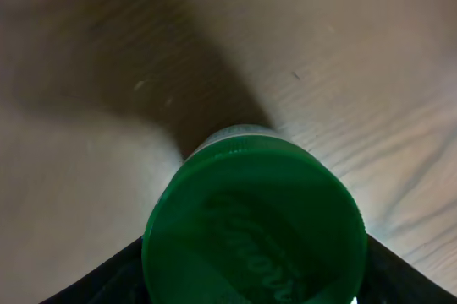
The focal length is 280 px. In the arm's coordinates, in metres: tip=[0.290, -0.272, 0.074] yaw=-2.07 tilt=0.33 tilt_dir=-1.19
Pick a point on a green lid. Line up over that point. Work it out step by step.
Green lid: pixel (254, 240)
Where the gripper would land: (246, 249)
Error right in the picture ≈ -0.002 m
Error up in the picture ≈ 0.015 m
Picture right, in the arm's axes = (cos(yaw), sin(yaw)) = (cos(-2.07), sin(-2.07)) = (-0.479, -0.878)
Picture up, in the arm's axes = (-sin(yaw), cos(yaw)) = (0.878, -0.479)
Move = error right × picture right + error up × picture up = -0.002 × (-0.479, -0.878) + 0.015 × (0.878, -0.479) = (0.014, -0.005) m
Target = tip + move = (0.290, -0.272) + (0.014, -0.005) = (0.304, -0.277) m
Length of the move = √(0.014² + (-0.005)²) = 0.015 m
Already lined up (within 0.02 m)? 0.015 < 0.02, so yes
